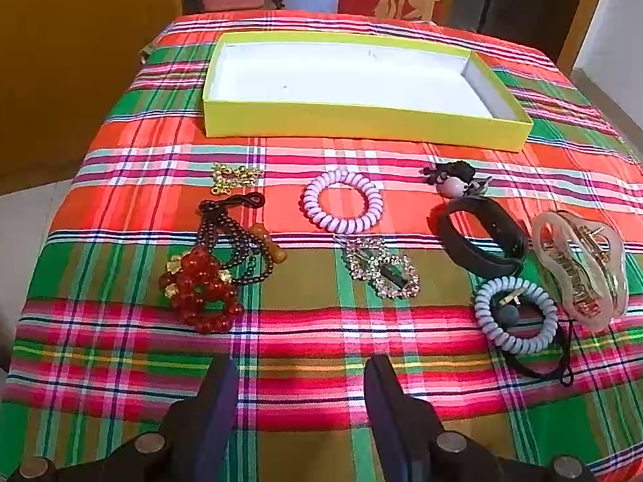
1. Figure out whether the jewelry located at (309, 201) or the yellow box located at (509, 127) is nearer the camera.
Out of the yellow box located at (509, 127) and the jewelry located at (309, 201), closest to the camera is the jewelry.
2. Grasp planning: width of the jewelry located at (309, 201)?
A gripper closing on the jewelry located at (309, 201) needs an opening of about 5.2 centimetres.
